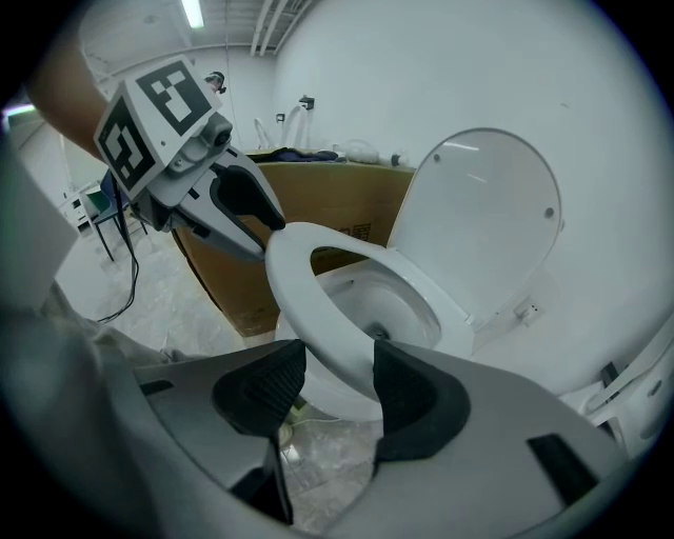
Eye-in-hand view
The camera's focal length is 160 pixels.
**Locate any seat with one point. Answer "not visible" if you can't see it.**
x=299, y=283

**how far away is the raised lid at x=483, y=221 from the spot at pixel x=255, y=207
No need to be exact. Answer in a sentence. Answer "not visible" if you can't see it.**
It's about 42 centimetres.

